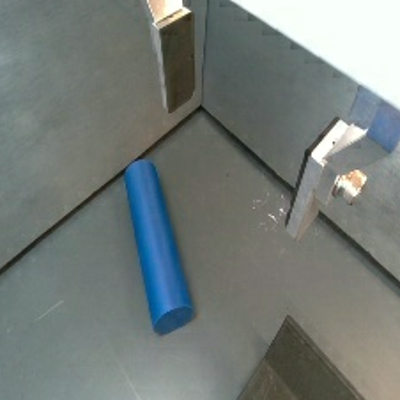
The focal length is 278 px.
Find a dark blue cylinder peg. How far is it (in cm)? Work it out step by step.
Location: (156, 246)
Opposite edges: (139, 250), (173, 242)
Apparent size = √((173 - 139)² + (250 - 242)²) = 35 px
Real size ≈ 3.5 cm
Depth = focal length · real size / apparent size = 278 · 3.5 / 35 = 27.8 cm
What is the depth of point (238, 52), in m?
0.395
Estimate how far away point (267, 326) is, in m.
0.282
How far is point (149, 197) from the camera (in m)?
0.310
